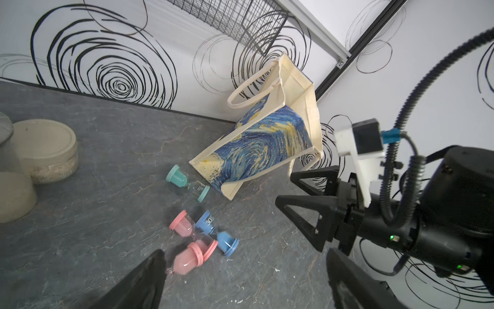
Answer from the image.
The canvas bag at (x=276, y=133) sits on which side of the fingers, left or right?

right

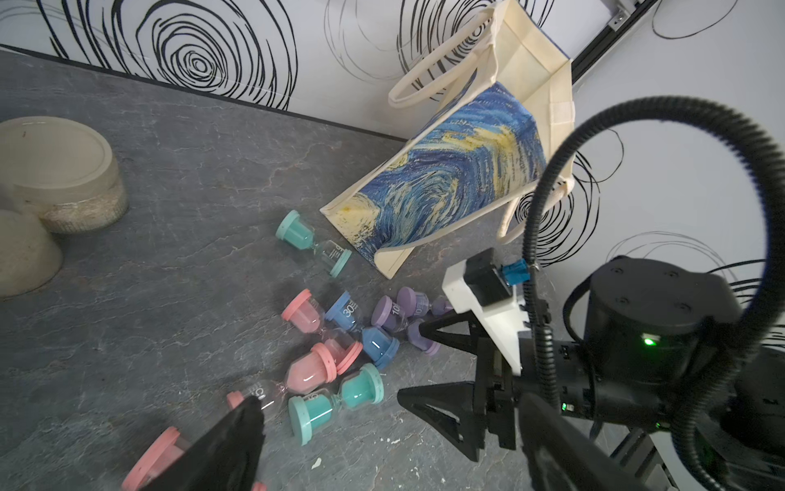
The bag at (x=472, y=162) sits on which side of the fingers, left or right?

right

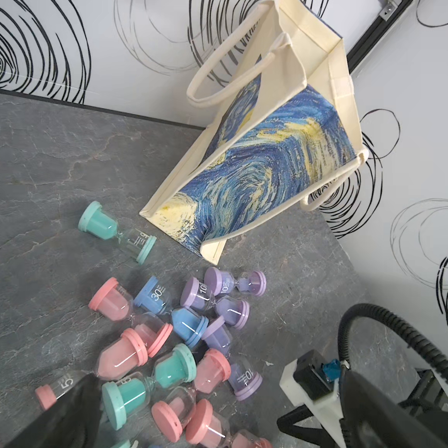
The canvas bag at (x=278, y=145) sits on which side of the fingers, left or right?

right

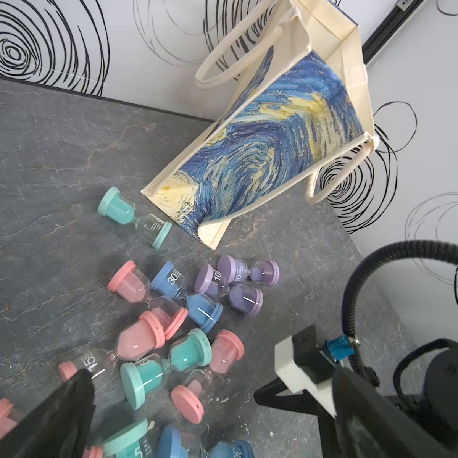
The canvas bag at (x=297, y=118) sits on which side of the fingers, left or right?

right

